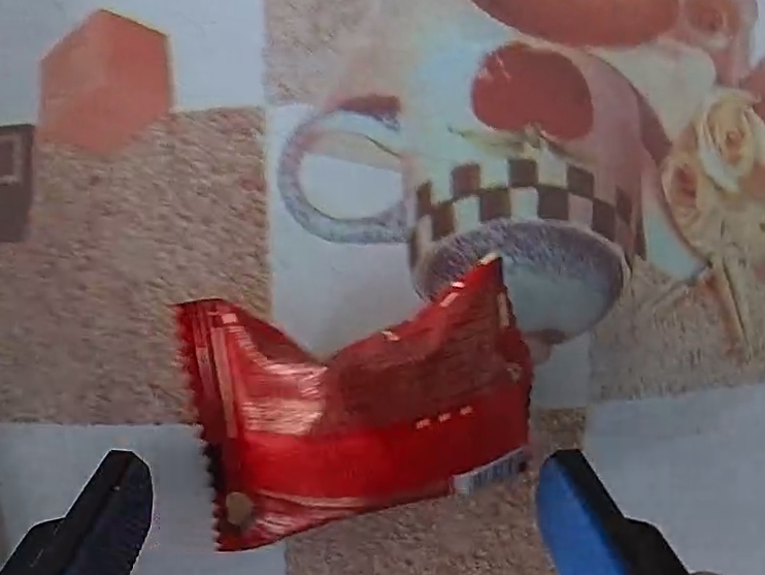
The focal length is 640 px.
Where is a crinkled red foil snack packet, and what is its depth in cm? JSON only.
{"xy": [418, 410], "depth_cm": 10.2}
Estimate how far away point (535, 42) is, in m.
0.117
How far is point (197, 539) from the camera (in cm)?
12.1
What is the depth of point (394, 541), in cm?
12.4
